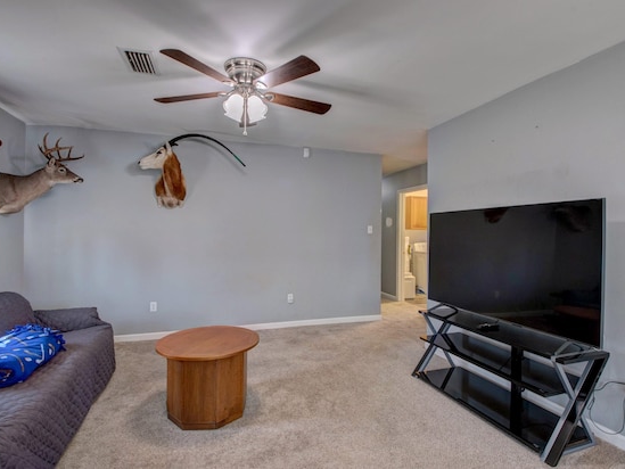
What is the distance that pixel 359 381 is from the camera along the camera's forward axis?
2.94 m

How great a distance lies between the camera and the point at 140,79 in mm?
2629

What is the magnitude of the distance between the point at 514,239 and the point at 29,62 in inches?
143

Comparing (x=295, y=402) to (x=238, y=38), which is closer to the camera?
(x=238, y=38)

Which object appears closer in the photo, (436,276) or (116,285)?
(436,276)

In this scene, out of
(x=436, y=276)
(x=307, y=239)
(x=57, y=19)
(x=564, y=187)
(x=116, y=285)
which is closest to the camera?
(x=57, y=19)

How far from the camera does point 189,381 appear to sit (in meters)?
2.22

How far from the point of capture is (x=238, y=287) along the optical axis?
4403 millimetres

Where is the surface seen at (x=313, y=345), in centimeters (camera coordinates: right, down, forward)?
(1, 126, 386)

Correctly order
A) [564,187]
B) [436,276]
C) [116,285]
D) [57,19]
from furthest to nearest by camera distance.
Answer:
[116,285] → [436,276] → [564,187] → [57,19]

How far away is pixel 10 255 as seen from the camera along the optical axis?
354cm

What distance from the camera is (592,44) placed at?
6.90 ft

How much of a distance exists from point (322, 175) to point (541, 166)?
108 inches

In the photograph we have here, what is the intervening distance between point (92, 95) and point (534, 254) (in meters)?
3.68

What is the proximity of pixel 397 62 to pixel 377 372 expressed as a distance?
2587 mm

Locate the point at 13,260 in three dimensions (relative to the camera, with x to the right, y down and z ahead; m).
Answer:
(-3.13, 0.27, 3.59)

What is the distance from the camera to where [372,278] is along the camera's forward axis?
5012mm

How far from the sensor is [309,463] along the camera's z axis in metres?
1.90

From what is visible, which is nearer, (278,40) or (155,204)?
(278,40)

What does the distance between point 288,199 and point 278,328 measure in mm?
1728

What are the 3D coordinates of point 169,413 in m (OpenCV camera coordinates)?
(-0.99, 1.24, 2.35)

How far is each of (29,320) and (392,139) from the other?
13.3ft

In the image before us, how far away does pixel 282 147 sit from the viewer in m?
4.59
